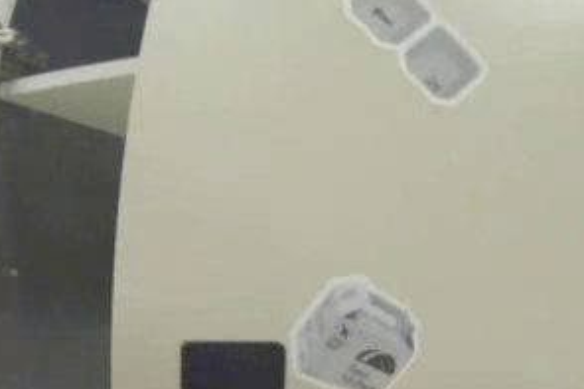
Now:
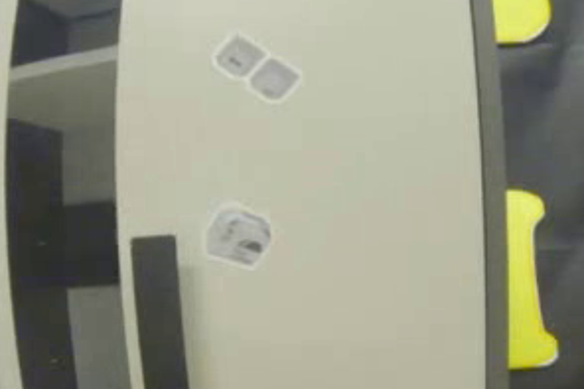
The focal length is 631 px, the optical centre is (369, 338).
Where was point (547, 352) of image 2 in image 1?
out of view
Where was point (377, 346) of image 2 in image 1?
out of view
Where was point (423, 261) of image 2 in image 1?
out of view
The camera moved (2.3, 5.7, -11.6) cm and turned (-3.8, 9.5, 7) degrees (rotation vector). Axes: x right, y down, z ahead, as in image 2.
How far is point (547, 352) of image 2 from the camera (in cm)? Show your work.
Match in image 1: out of view, so can't triangulate
Depth by eye: about 96.6 cm
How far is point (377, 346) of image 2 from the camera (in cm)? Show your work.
Match in image 1: out of view, so can't triangulate
Depth by eye: about 43.0 cm
